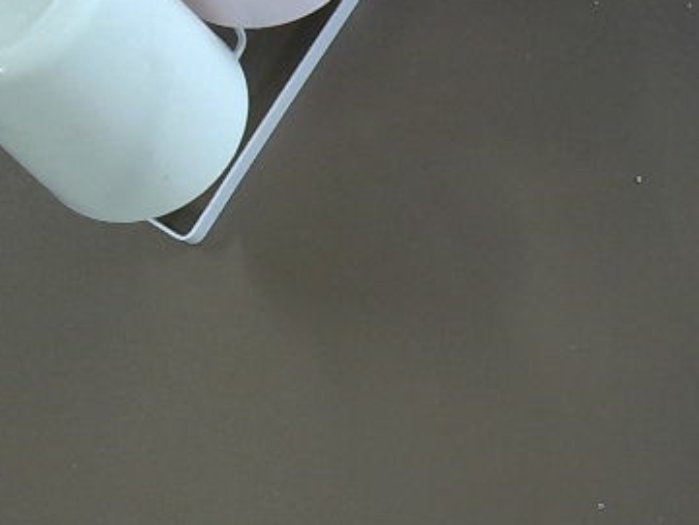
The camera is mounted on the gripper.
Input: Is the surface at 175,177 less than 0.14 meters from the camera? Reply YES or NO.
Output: NO
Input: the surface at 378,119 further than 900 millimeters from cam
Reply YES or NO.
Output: NO
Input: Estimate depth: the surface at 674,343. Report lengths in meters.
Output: Approximately 0.354 meters
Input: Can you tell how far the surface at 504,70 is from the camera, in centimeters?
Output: Approximately 37.6 centimeters
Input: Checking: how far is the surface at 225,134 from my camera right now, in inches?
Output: Approximately 11.3 inches
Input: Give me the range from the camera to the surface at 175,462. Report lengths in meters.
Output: Approximately 0.378 meters
